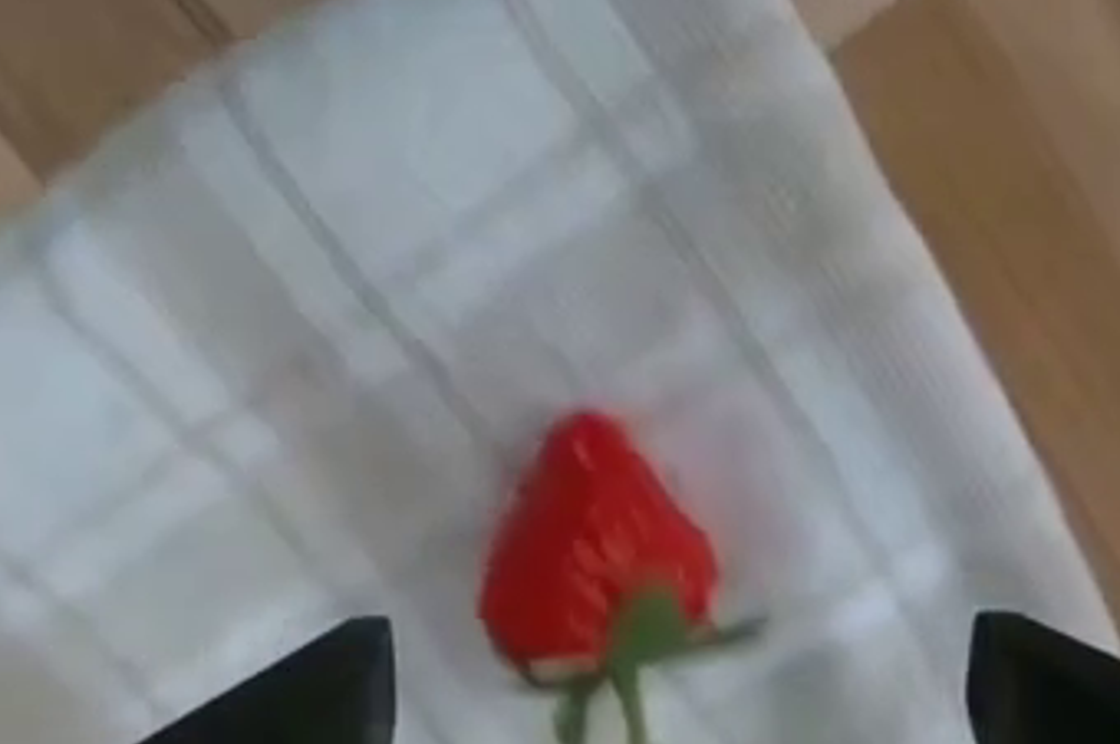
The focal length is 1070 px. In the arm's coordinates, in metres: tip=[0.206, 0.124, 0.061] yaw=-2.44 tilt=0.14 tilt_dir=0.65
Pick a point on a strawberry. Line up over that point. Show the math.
Strawberry: pixel (588, 567)
Going straight down, the gripper lands at: (710, 519)
Offset right in the image ≈ -0.015 m
Offset up in the image ≈ -0.003 m
Image right, in the arm's axes = (cos(yaw), sin(yaw)) = (cos(-2.44), sin(-2.44)) = (-0.764, -0.645)
Image up, in the arm's axes = (-sin(yaw), cos(yaw)) = (0.645, -0.764)
Move = offset right × image right + offset up × image up = -0.015 × (-0.764, -0.645) + (-0.003) × (0.645, -0.764) = (0.010, 0.012) m
Target = tip + move = (0.206, 0.124) + (0.010, 0.012) = (0.216, 0.136) m
Length of the move = √(0.010² + 0.012²) = 0.016 m
Lined up to begin with (within 0.02 m)? 0.016 < 0.02, so yes
